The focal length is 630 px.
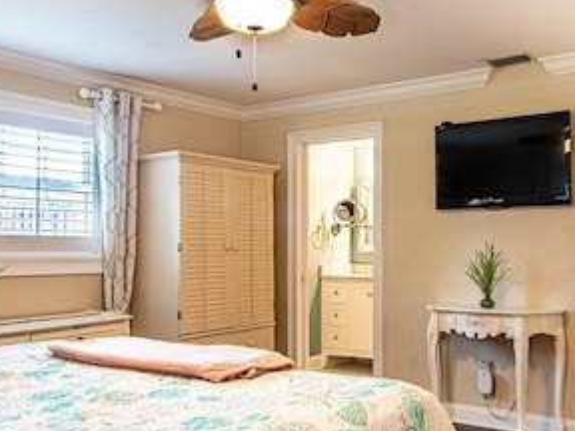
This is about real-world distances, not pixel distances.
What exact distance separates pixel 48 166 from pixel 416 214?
7.60ft

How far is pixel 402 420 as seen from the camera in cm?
160

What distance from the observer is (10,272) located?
379 cm

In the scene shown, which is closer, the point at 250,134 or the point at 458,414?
the point at 458,414

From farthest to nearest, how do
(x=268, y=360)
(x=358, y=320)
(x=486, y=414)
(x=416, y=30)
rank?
1. (x=358, y=320)
2. (x=486, y=414)
3. (x=416, y=30)
4. (x=268, y=360)

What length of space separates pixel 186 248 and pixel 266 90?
4.23 feet

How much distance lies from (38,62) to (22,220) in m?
0.93

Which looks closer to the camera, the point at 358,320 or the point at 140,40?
the point at 140,40

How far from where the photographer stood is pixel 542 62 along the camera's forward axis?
143 inches

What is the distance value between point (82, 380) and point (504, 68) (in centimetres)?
304

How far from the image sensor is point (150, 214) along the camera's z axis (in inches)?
168

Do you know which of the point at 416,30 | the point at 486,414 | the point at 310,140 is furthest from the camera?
the point at 310,140

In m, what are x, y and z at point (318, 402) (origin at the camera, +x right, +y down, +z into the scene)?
(0.08, 0.47, 1.59)

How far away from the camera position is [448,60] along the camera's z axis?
146 inches

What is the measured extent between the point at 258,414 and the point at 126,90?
328 centimetres

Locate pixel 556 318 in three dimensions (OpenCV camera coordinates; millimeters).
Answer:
(1560, 597, 3488)

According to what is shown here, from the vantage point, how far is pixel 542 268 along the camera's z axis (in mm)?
3658

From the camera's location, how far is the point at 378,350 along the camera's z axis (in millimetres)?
4340

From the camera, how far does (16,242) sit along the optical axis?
3860 millimetres

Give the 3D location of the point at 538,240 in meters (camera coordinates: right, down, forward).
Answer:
(1.53, 0.15, 3.68)

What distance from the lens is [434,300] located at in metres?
4.11

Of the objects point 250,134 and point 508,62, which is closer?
point 508,62

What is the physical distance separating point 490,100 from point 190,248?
2.13m
